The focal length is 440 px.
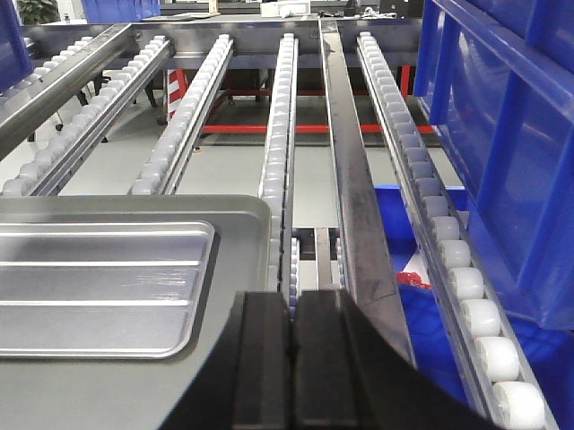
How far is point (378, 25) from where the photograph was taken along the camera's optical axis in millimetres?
1040

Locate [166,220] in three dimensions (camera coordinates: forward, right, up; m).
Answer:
(0.425, -0.115, -0.020)

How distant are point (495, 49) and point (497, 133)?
0.228 ft

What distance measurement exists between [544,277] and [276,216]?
0.771 ft

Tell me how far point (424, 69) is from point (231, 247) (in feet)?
1.441

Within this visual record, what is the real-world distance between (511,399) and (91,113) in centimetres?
65.1

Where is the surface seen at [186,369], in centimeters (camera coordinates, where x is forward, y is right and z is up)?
(29.5, -6.6, -11.2)

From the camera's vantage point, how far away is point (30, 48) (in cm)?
101.9

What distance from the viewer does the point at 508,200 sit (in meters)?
0.389

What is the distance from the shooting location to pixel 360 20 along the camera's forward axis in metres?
1.013

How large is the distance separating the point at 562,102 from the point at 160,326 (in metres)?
0.304

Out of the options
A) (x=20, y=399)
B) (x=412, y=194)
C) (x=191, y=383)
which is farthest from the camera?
(x=412, y=194)

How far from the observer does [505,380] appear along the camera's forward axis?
0.295m

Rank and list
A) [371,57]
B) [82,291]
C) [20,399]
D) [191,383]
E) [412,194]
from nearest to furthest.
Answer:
1. [191,383]
2. [20,399]
3. [82,291]
4. [412,194]
5. [371,57]

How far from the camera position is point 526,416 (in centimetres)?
26.8

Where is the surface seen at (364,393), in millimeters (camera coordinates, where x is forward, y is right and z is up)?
(73, 13, -32)

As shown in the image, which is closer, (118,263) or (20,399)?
(20,399)

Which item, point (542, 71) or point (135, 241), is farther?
point (135, 241)

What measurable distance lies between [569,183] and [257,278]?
23.1 centimetres

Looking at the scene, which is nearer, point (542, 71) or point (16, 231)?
point (542, 71)

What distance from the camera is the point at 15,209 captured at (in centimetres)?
44.0

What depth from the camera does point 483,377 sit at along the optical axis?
11.73 inches

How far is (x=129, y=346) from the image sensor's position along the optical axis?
0.310 meters
